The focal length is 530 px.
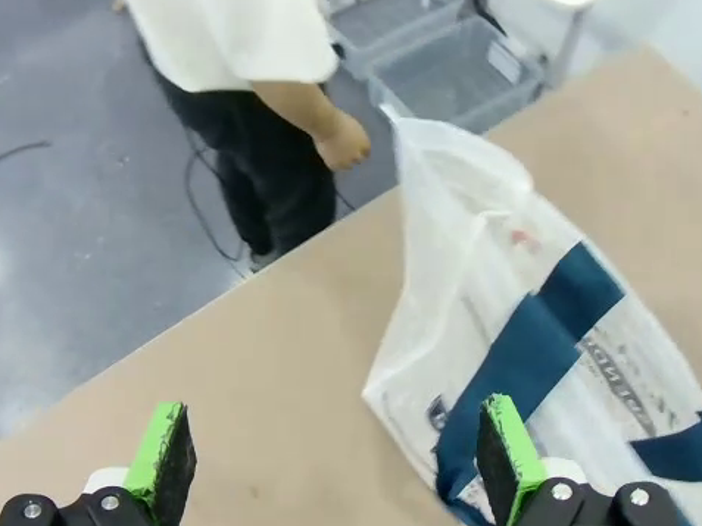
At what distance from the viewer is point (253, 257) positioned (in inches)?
57.28

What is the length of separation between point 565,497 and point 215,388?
45.6 cm

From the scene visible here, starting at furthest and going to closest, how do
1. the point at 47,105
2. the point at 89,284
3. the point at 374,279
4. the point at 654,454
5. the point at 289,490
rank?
the point at 47,105 > the point at 89,284 > the point at 374,279 > the point at 289,490 > the point at 654,454

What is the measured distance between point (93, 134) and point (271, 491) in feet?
5.377

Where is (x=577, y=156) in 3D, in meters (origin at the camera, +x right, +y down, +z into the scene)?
(0.284, -0.133, 0.620)

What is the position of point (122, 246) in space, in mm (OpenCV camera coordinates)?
(-694, -51, 1524)

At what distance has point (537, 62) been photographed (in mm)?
1714

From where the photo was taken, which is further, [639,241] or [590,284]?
[639,241]

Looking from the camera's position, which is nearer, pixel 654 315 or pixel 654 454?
pixel 654 454

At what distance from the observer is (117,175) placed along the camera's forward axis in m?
1.628

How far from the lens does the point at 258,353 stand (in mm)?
522

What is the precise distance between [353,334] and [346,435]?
10.1 cm

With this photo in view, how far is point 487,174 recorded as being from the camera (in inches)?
11.10

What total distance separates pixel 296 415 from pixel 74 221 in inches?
54.70

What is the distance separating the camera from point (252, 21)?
493 millimetres

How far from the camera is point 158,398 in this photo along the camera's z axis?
50.2 centimetres

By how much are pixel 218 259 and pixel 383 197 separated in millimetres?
1000

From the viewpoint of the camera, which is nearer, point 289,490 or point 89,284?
point 289,490

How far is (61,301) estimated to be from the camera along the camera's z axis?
57.31 inches

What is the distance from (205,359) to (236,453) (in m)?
0.101

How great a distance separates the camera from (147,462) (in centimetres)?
10.8

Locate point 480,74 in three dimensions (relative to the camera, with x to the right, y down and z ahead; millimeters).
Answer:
(452, -655, 1739)

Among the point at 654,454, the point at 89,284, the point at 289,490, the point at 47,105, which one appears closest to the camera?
the point at 654,454
